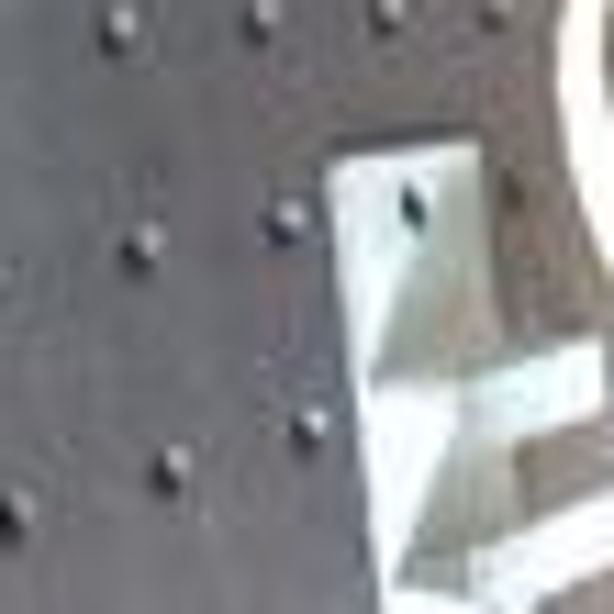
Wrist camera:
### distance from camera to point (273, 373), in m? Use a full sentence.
In camera coordinates, point (273, 373) has a depth of 0.181m.

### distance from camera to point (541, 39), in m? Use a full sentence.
In camera coordinates, point (541, 39) has a depth of 0.214m.

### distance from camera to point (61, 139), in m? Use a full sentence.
In camera coordinates, point (61, 139) has a depth of 0.166m.

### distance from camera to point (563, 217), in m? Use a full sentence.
In camera coordinates, point (563, 217) has a depth of 0.215m.

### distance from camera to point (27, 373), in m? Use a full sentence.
In camera coordinates, point (27, 373) has a depth of 0.161m.

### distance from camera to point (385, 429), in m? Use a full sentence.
In camera coordinates, point (385, 429) has a depth of 0.188m.

